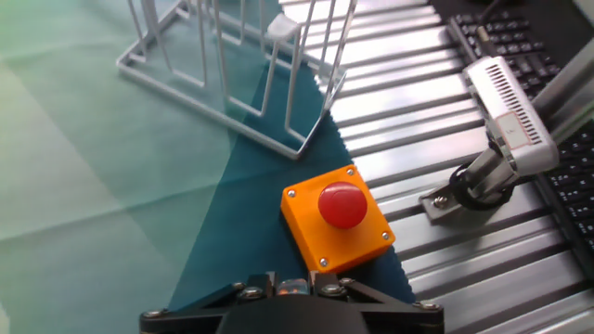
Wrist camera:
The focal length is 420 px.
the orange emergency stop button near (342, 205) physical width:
38 millimetres
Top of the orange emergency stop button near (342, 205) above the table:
88 millimetres
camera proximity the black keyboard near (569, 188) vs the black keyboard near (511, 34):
the black keyboard near (569, 188)
